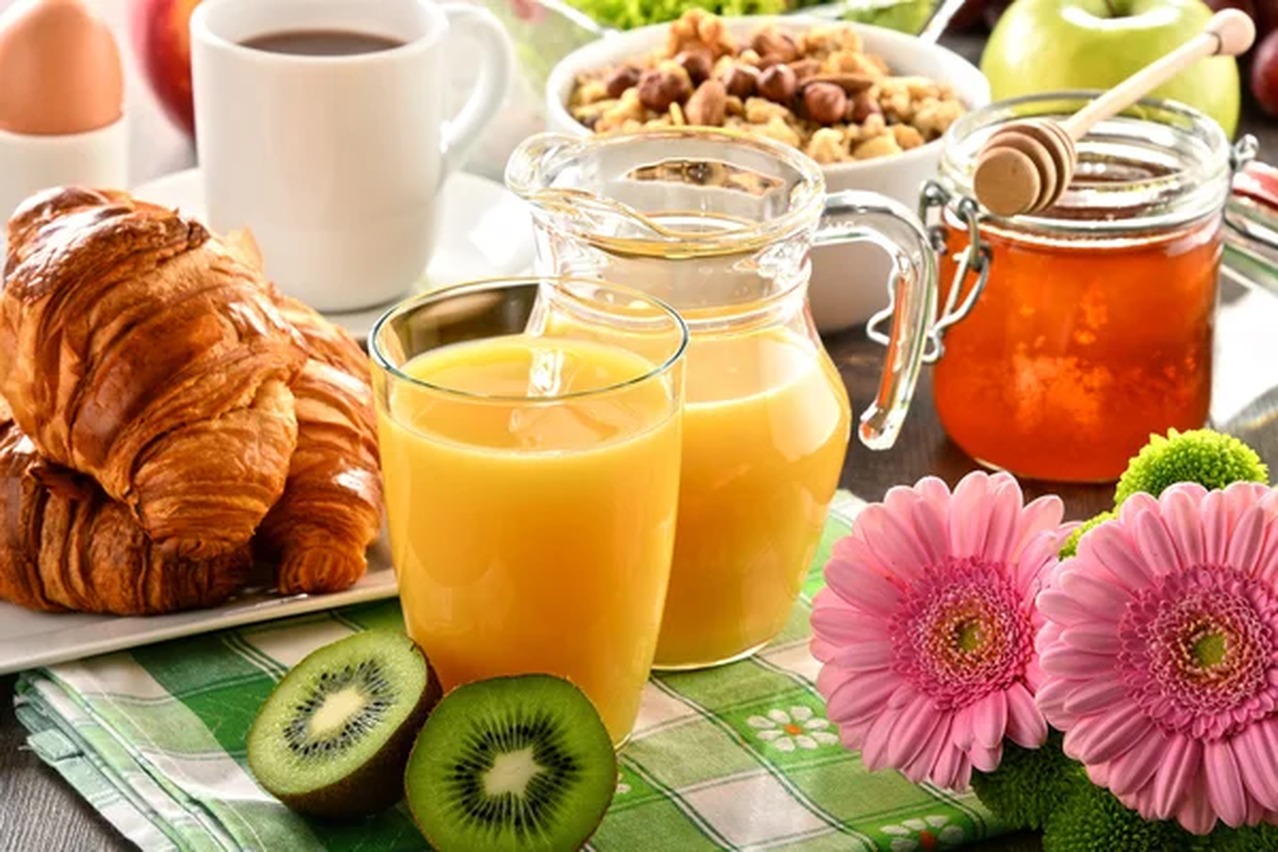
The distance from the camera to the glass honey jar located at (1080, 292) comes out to 96.1 centimetres.
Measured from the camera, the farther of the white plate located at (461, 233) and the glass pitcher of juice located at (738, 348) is the white plate.
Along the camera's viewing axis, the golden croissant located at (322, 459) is 90.8 centimetres out.
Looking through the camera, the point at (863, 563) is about 79.9 centimetres away.
